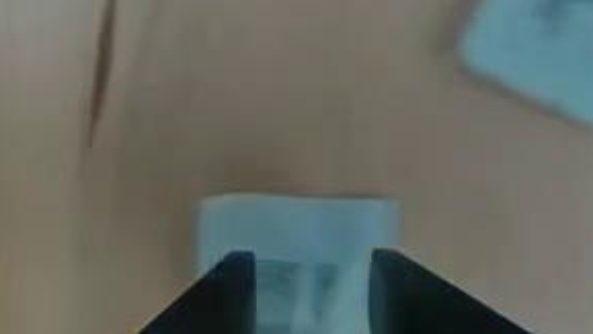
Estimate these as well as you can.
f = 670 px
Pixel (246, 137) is 0 cm above the tabletop.
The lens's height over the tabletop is 11 cm.
